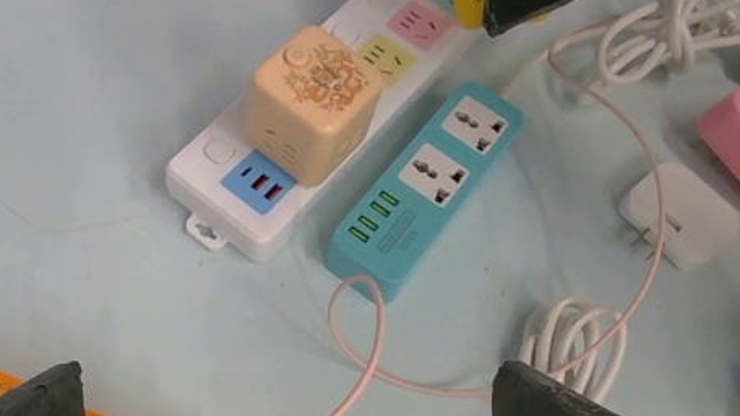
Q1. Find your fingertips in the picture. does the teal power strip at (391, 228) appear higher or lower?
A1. Higher

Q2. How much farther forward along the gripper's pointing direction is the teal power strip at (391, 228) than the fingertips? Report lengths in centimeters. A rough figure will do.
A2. 21 cm

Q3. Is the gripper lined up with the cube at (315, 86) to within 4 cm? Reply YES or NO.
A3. NO

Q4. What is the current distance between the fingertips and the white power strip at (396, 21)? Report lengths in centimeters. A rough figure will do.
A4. 38 cm

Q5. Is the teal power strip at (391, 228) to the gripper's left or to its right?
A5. Right

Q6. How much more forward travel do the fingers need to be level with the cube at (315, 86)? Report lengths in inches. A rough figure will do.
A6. 9 in

